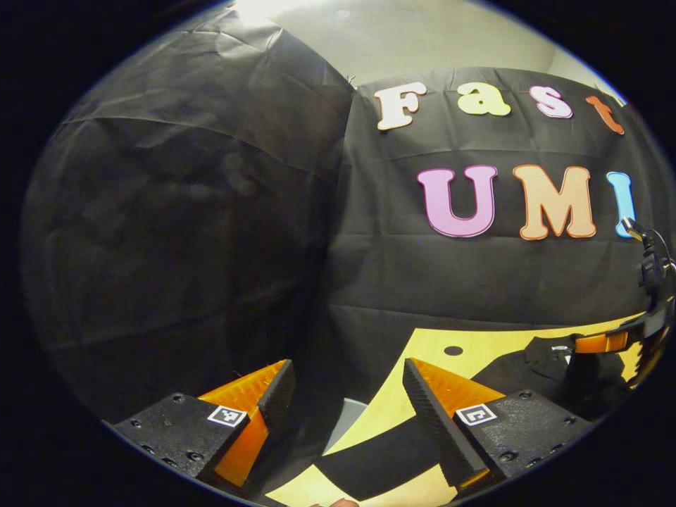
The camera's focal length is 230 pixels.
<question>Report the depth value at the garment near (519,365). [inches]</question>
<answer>12.0 inches</answer>
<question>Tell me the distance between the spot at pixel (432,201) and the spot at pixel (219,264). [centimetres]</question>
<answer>76.1 centimetres</answer>
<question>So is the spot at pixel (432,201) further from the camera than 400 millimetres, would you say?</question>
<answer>yes</answer>
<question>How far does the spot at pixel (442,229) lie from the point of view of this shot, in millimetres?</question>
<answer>774 millimetres</answer>
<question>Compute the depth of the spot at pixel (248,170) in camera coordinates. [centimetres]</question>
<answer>42.9 centimetres</answer>
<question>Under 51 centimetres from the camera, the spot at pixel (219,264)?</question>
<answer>yes</answer>
